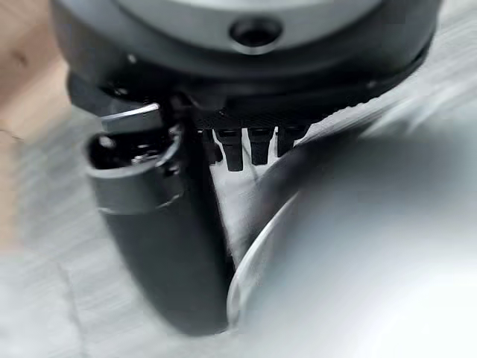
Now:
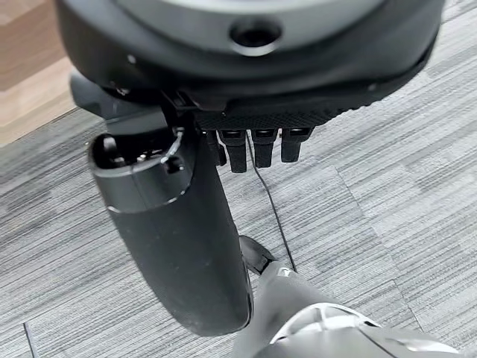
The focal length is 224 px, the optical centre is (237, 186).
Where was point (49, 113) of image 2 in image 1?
hidden
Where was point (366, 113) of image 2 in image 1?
hidden
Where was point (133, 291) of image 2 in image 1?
hidden
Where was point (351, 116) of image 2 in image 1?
hidden
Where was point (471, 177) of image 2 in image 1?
out of view
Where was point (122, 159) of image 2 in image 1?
on the gripper
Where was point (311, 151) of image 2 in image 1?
hidden
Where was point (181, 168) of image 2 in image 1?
on the gripper
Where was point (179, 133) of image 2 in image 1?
on the gripper
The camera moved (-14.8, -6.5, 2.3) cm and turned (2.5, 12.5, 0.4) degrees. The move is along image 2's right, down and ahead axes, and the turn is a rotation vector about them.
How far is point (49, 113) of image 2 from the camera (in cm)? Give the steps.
Same point in image 1: hidden, so can't triangulate
Depth: about 63.1 cm
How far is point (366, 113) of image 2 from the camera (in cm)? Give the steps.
Same point in image 1: hidden, so can't triangulate
Depth: about 58.6 cm
